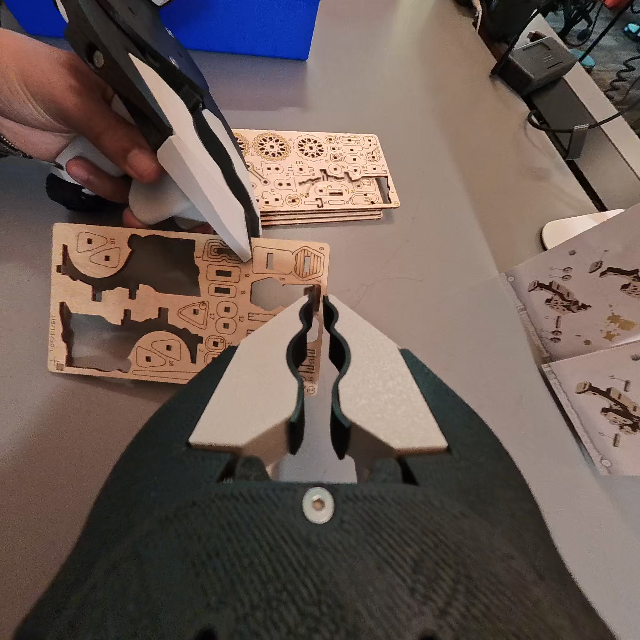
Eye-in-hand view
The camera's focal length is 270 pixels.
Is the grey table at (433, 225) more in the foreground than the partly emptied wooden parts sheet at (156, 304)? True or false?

False.

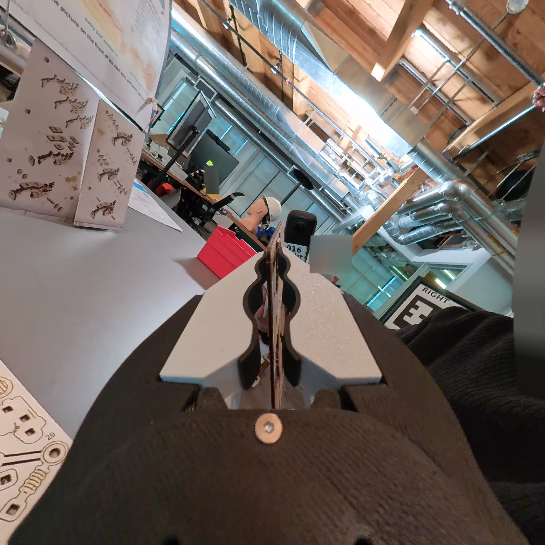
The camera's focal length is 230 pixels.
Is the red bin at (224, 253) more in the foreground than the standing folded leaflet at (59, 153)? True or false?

False.

